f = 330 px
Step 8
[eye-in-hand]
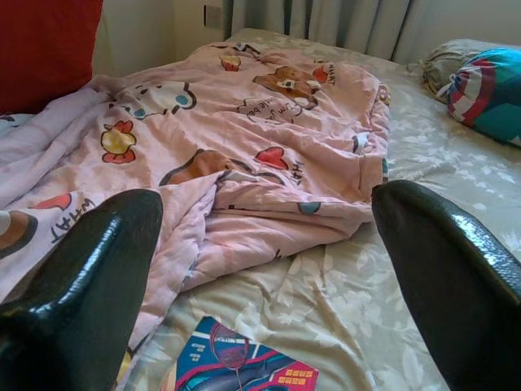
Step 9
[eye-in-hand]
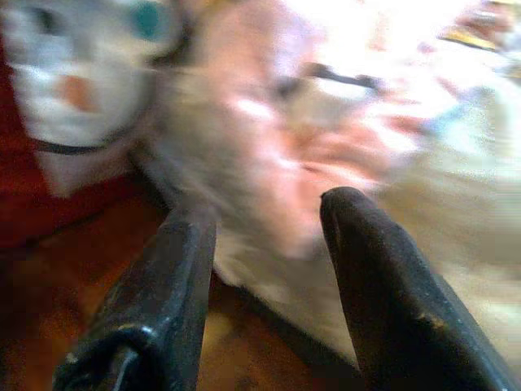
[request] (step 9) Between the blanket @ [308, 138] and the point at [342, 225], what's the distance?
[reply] 0.126 meters.
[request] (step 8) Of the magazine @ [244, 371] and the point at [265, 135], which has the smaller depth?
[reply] The magazine @ [244, 371].
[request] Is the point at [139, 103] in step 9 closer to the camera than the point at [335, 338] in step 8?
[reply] Yes.
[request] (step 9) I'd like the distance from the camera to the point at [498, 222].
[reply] 0.181 meters.
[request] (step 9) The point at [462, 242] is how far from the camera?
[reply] 0.183 meters.
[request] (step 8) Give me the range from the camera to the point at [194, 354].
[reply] 0.348 meters.
